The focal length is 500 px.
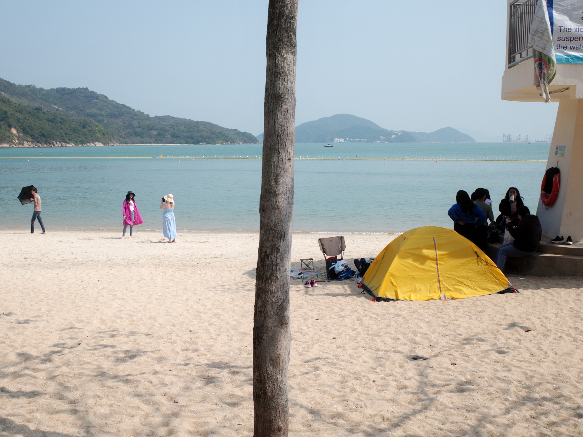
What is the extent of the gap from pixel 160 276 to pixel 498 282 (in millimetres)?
5732

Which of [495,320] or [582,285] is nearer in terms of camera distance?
[495,320]

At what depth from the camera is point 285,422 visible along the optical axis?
310cm

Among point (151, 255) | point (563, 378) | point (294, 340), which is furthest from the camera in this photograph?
point (151, 255)

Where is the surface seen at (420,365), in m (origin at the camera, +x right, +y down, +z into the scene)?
(1.27, 1.48, 5.20)

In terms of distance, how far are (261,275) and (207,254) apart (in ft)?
31.6

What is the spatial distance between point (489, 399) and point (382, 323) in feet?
7.24

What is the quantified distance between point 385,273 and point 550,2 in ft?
15.7

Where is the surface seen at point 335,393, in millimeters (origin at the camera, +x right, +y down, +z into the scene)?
(371, 1530, 4467)

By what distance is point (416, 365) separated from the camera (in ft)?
17.1

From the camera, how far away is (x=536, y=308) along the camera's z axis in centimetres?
722

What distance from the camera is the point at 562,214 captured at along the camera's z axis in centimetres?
931

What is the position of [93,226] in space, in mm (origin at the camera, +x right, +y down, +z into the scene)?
(-8521, 327, 20873)

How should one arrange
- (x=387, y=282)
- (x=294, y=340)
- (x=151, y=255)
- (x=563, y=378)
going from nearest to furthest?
(x=563, y=378) → (x=294, y=340) → (x=387, y=282) → (x=151, y=255)

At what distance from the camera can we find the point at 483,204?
9593 mm

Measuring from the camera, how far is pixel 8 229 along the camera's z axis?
18.7 metres

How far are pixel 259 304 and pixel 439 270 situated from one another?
18.0 feet

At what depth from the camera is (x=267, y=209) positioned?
284 centimetres

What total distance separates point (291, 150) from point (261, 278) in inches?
29.7

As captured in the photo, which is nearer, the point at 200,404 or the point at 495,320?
the point at 200,404

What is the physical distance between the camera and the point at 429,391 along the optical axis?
4595mm

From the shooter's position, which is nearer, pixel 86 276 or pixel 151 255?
pixel 86 276

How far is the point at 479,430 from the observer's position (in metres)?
3.90
